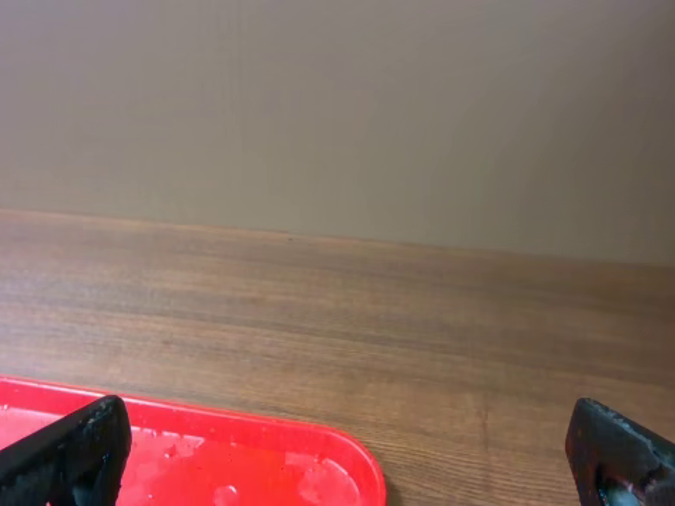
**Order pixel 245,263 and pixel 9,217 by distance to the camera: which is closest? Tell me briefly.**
That would be pixel 245,263.

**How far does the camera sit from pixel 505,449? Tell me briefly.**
31.6 centimetres from the camera.

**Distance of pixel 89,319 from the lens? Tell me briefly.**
44.1 centimetres.

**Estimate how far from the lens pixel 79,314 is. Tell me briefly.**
Its depth is about 45.1 centimetres.

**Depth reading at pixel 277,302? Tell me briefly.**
It's roughly 47.9 centimetres from the lens.

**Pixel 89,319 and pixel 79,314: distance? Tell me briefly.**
Just about 1.8 centimetres.

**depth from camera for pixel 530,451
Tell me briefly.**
31.4 centimetres or so.

